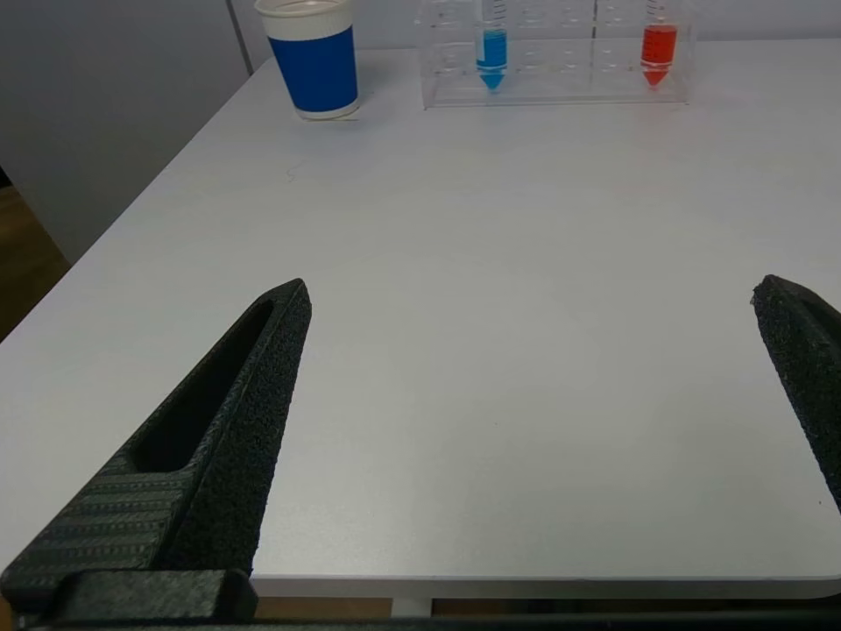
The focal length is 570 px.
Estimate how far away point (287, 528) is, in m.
0.223
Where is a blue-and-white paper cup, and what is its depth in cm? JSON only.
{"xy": [303, 53], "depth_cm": 45.8}
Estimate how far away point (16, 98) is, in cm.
77.0
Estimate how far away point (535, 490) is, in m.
0.230
